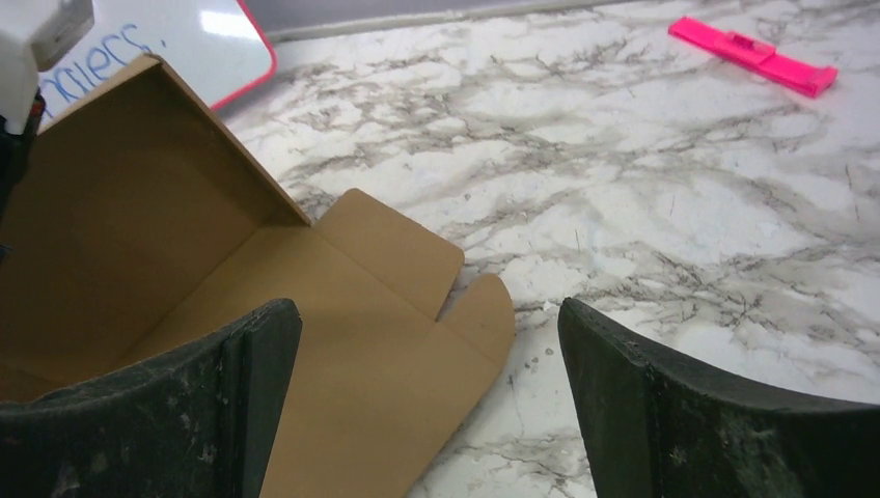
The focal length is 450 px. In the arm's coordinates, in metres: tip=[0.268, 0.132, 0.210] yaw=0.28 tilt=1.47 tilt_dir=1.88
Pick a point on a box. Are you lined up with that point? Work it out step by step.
Box: at (160, 238)
Where the gripper would land if lowered straight down: (506, 435)
Gap right in the image ~ -0.280 m
Gap up in the image ~ 0.161 m
Image right, in the arm's axes = (cos(yaw), sin(yaw)) = (cos(0.28), sin(0.28)) = (0.961, 0.276)
Image up, in the arm's axes = (-sin(yaw), cos(yaw)) = (-0.276, 0.961)
Move = gap right * image right + gap up * image up = -0.280 * (0.961, 0.276) + 0.161 * (-0.276, 0.961) = (-0.314, 0.077) m
Goal = tip + move = (0.268, 0.132) + (-0.314, 0.077) = (-0.046, 0.209) m
Length of the move = sqrt((-0.314)**2 + 0.077**2) = 0.323 m
Lined up (within 0.02 m)? 0.323 >= 0.02, so no
